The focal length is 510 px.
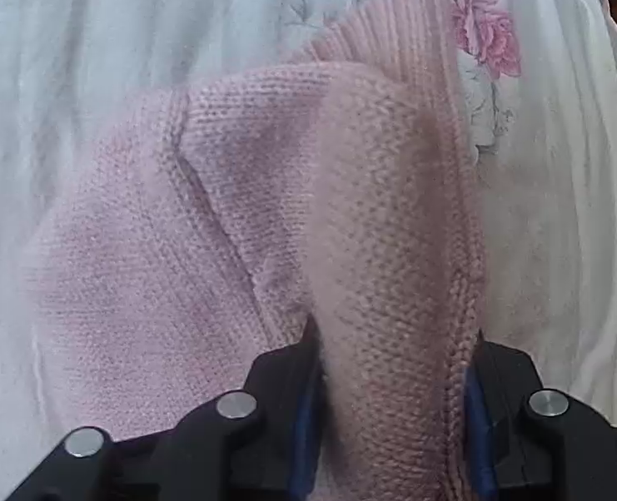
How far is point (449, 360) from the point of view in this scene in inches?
3.67

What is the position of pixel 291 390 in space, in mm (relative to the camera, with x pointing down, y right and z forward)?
(25, -3, 90)

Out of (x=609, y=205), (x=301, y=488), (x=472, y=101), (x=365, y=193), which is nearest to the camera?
(x=301, y=488)

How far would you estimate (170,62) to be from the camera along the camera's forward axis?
0.875ft

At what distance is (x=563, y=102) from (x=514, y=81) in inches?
3.91

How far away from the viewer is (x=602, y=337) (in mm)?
492

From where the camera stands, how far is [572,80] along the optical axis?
492 millimetres

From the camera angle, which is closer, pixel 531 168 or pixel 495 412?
pixel 495 412

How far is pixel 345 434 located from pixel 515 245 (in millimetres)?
363

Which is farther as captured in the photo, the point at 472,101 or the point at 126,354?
the point at 472,101

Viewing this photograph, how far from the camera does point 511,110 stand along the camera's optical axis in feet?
1.360

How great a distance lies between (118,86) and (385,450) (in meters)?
0.235

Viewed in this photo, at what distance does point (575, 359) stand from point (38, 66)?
0.516 meters

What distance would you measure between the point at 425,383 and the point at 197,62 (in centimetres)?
24.3

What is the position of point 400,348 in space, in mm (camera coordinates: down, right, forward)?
(18, 16, 92)

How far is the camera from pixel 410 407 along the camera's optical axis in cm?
8.8

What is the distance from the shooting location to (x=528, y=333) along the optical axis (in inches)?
16.42

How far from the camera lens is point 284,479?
74 millimetres

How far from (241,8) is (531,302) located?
338 mm

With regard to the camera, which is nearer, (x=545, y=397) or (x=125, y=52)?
(x=545, y=397)

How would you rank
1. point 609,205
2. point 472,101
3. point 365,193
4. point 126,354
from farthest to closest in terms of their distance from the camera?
point 609,205 > point 472,101 > point 126,354 > point 365,193

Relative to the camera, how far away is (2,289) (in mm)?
212

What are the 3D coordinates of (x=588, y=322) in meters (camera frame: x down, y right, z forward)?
(0.085, 0.289, 0.477)
